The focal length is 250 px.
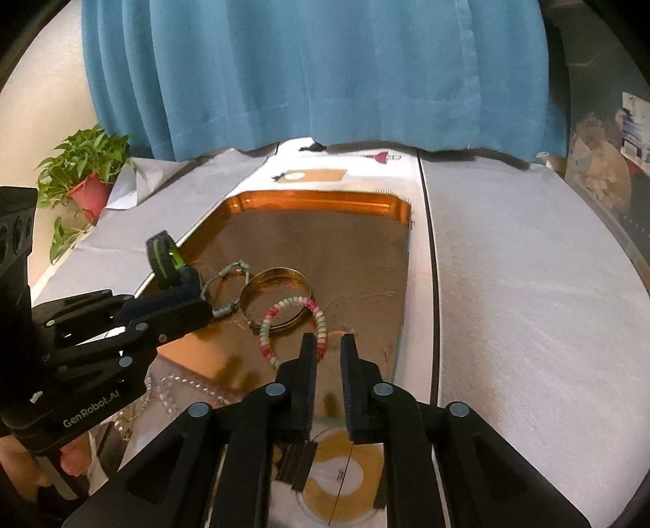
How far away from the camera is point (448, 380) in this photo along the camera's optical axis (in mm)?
137

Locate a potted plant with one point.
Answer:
[87, 171]

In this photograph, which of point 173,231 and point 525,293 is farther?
point 173,231

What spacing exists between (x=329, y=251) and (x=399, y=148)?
0.362m

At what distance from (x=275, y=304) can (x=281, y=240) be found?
107 mm

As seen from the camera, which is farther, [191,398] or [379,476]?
[191,398]

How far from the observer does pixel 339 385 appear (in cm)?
14.8

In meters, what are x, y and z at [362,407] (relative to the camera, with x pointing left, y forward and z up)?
(-0.012, 0.072, -0.043)

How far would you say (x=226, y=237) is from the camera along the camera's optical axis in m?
0.297

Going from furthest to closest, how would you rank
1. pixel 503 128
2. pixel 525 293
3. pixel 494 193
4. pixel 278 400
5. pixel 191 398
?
pixel 503 128
pixel 494 193
pixel 525 293
pixel 191 398
pixel 278 400

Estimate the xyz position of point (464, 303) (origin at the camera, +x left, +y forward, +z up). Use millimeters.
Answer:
(-112, 178, -23)

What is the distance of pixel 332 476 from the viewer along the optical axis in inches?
4.16

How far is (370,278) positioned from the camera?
21.5 cm

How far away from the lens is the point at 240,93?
1.366ft

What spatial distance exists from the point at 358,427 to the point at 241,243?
259 millimetres

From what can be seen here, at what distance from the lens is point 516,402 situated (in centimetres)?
11.2

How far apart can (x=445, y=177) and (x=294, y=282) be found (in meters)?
0.302

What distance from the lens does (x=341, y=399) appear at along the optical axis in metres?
0.141
